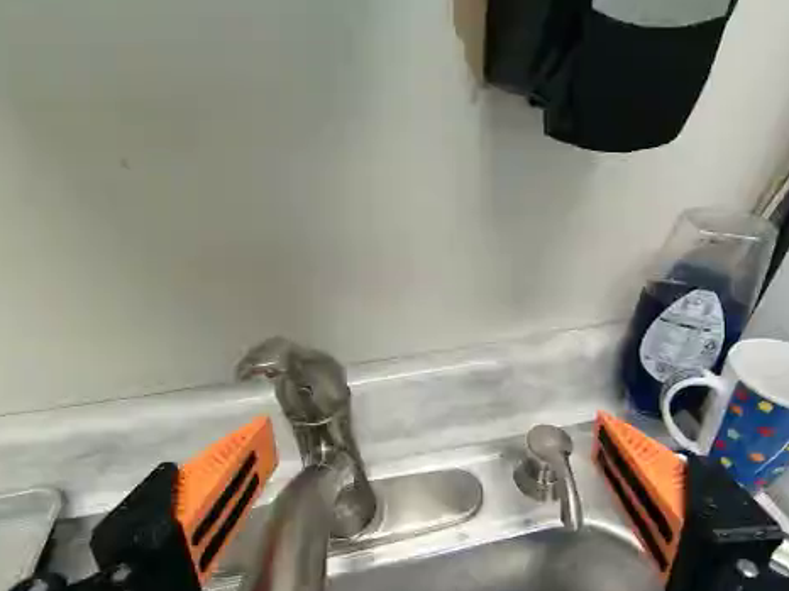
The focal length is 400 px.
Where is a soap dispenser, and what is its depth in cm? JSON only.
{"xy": [625, 36], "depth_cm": 19.8}
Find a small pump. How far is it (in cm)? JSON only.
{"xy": [551, 468], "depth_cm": 37.5}
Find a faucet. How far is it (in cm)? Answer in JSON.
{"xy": [290, 586], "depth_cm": 15.0}
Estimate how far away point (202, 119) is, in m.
0.261
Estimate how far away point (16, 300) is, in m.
0.300
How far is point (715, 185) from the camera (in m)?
0.373
